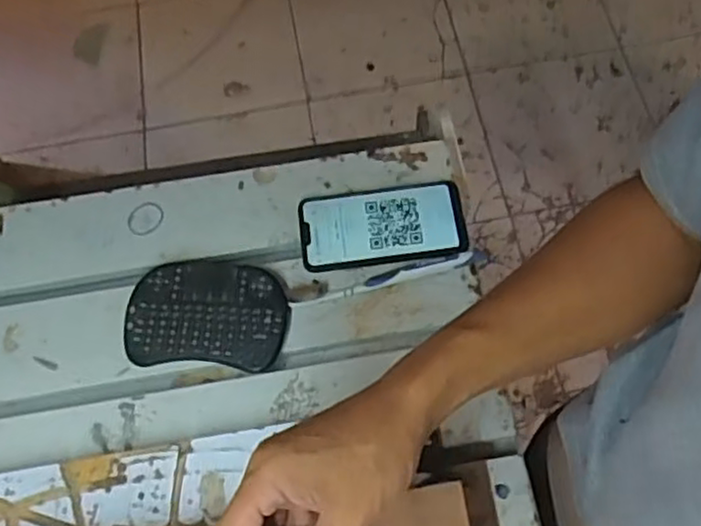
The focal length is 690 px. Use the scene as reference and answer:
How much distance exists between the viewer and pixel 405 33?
1674mm

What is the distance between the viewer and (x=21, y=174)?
62.28 inches

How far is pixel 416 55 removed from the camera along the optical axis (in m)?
1.646

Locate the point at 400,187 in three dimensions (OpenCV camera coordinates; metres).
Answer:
(0.049, -0.074, 0.664)

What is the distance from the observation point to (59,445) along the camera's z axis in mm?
606

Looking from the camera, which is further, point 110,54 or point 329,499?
point 110,54

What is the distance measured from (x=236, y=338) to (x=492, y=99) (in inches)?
45.65

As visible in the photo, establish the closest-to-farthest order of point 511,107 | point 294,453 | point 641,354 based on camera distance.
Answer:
1. point 294,453
2. point 641,354
3. point 511,107

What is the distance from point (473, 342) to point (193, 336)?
0.298 metres

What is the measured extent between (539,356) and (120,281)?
0.409 meters

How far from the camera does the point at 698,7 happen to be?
5.371 ft

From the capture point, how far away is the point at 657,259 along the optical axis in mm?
422

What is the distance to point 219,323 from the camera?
24.31 inches

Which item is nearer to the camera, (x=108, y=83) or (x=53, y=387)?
(x=53, y=387)

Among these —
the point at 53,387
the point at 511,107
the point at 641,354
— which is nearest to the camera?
the point at 641,354

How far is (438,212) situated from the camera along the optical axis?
0.649 metres

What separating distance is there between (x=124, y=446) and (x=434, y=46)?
4.467 feet

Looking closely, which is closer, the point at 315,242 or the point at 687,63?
the point at 315,242

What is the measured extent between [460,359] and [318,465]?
100 millimetres

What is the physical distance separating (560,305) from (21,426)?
470 mm

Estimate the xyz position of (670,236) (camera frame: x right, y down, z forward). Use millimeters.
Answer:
(201, -17, 421)

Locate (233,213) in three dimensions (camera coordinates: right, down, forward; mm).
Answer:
(-114, -49, 680)

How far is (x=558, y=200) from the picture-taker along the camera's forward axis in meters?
1.504
